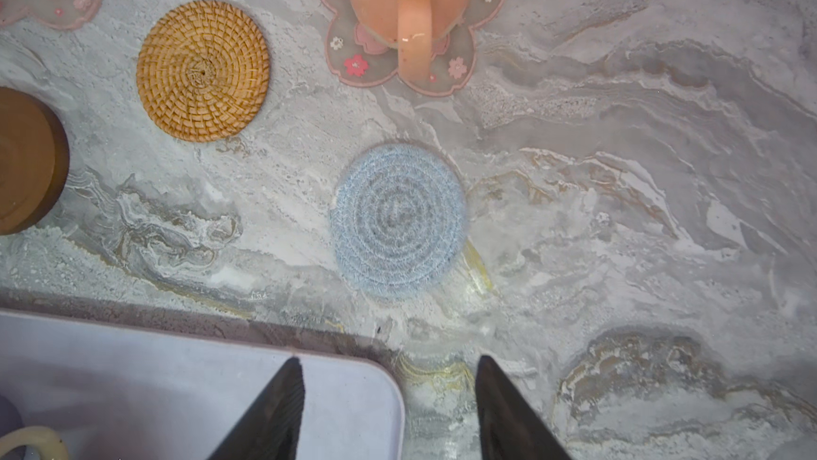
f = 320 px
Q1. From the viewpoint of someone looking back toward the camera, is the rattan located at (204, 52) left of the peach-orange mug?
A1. no

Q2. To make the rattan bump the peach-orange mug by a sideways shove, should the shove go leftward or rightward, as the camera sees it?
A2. rightward

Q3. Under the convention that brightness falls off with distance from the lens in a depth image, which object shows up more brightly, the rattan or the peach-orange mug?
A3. the peach-orange mug

